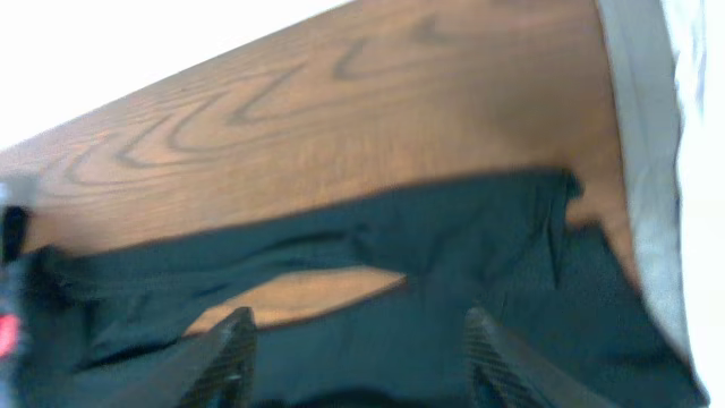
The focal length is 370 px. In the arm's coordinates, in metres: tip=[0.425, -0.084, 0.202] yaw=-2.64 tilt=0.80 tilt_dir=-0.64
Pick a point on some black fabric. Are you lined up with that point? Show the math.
Black fabric: at (471, 234)
Where the gripper would land if it went straight down: (469, 319)
Offset right in the picture ~ 0.007 m
Offset up in the picture ~ 0.066 m
Picture right, in the arm's axes = (cos(yaw), sin(yaw)) = (cos(-2.64), sin(-2.64)) = (-0.877, -0.481)
Picture up, in the arm's axes = (-sin(yaw), cos(yaw)) = (0.481, -0.877)
Move = offset right * picture right + offset up * picture up = 0.007 * (-0.877, -0.481) + 0.066 * (0.481, -0.877) = (0.026, -0.061) m
Goal = tip + move = (0.425, -0.084) + (0.026, -0.061) = (0.451, -0.145) m
Length of the move = sqrt(0.026**2 + (-0.061)**2) = 0.066 m
Lined up (within 0.02 m)? 0.066 >= 0.02, so no
